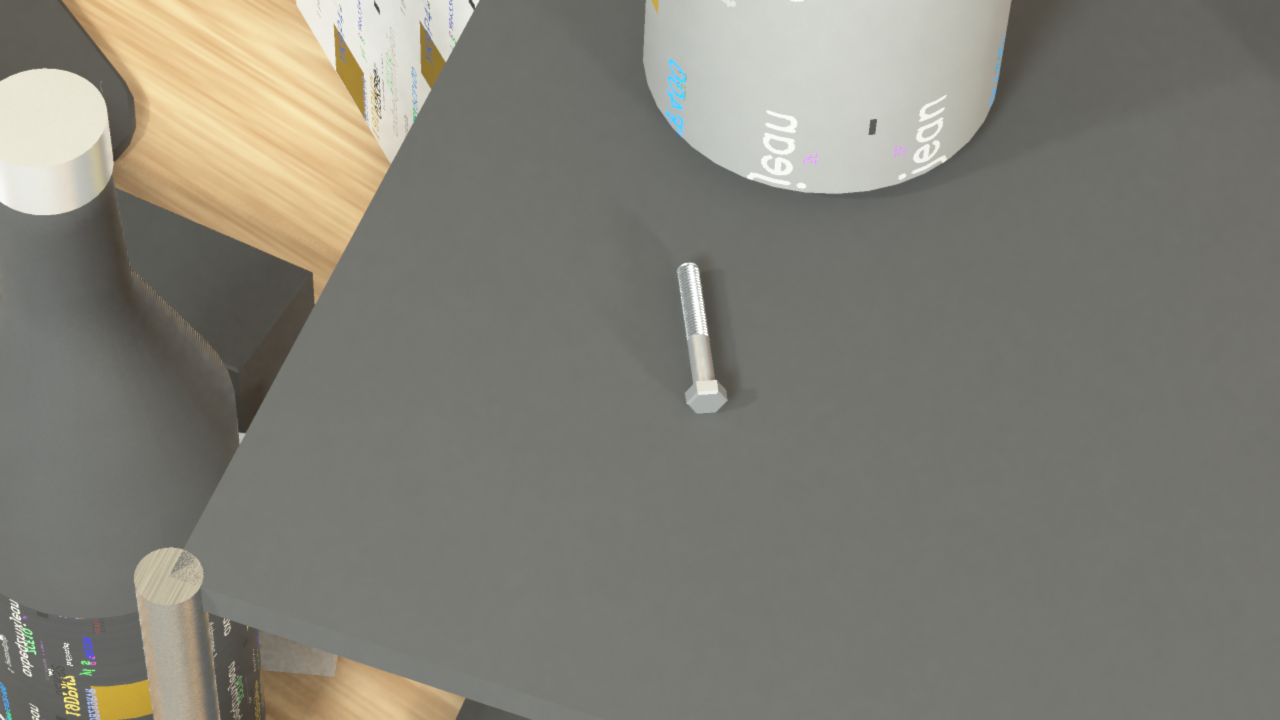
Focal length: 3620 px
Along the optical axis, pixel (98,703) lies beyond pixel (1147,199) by 5.2 in.
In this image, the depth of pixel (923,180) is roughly 32.7 in.
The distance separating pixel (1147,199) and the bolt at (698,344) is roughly 4.5 in.
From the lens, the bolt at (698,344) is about 31.1 in away.
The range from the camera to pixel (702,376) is 30.9 in.
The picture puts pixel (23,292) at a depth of 33.9 in.
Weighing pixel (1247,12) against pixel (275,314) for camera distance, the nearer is pixel (1247,12).
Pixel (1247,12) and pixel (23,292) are 11.8 in apart.
